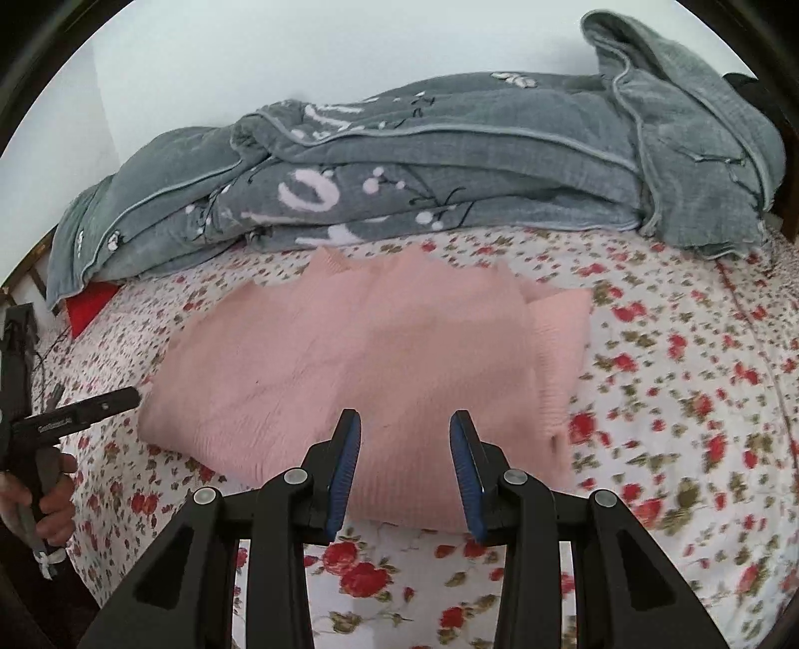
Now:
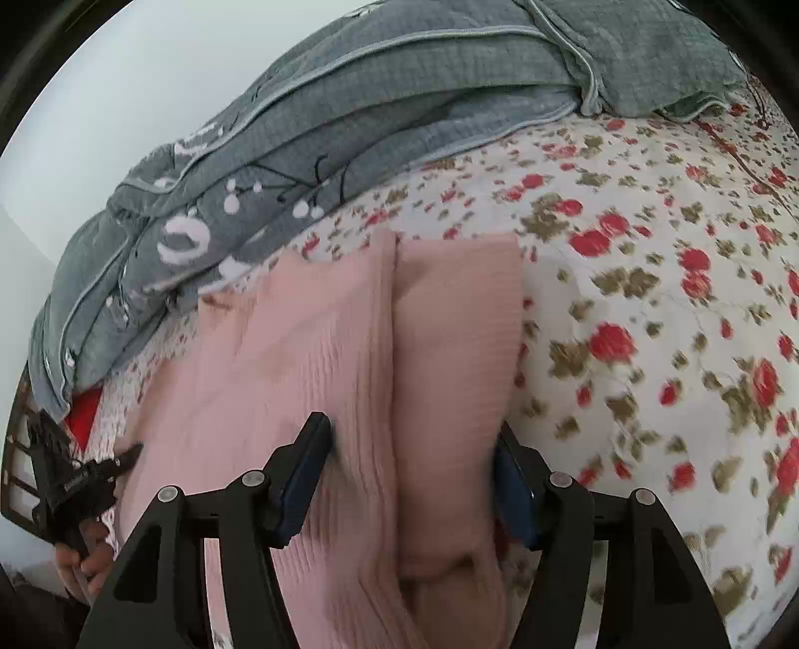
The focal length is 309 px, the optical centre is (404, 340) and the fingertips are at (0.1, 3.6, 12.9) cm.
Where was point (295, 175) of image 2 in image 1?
[434, 191]
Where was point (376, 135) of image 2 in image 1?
[501, 191]
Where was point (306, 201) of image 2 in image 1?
[432, 214]
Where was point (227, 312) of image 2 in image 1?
[344, 269]
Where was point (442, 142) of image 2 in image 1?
[544, 217]
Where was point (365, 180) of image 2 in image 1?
[482, 220]
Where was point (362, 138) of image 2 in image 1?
[491, 188]
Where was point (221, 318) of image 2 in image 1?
[337, 272]
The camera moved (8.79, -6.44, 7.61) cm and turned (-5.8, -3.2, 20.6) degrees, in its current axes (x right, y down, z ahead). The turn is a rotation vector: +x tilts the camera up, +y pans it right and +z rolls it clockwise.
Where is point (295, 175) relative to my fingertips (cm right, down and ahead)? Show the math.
Same point in image 1: (434, 191)
Lens distortion: too large to triangulate
Estimated depth ≈ 25.8 cm
Right of the camera ≈ -10.7 cm
Down from the camera ≈ -16.1 cm
Offset = (right, down, depth) - fingertips = (-10.7, -16.1, 25.8) - (0.1, 3.6, 12.9) = (-10.8, -19.7, 12.9) cm
Between the fingers? no
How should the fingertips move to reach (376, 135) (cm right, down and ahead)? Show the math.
Same point in image 1: (501, 191)
Lens distortion: too large to triangulate
Estimated depth ≈ 23.9 cm
Right of the camera ≈ -2.6 cm
Down from the camera ≈ -19.0 cm
Offset = (right, down, depth) - fingertips = (-2.6, -19.0, 23.9) - (0.1, 3.6, 12.9) = (-2.7, -22.6, 11.0) cm
Between the fingers? no
